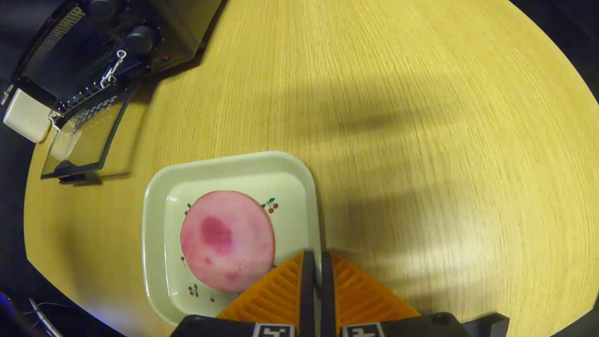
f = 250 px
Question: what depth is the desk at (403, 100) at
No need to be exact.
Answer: Approximately 0.17 m

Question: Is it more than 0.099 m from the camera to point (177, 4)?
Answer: Yes

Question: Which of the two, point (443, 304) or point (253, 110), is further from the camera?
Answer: Point (253, 110)

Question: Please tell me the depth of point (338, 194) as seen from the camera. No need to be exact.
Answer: Approximately 0.16 m

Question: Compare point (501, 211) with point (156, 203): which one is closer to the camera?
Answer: Point (501, 211)

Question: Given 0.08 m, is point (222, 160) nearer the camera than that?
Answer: No

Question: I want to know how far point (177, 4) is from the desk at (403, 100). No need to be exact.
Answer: Approximately 0.26 m

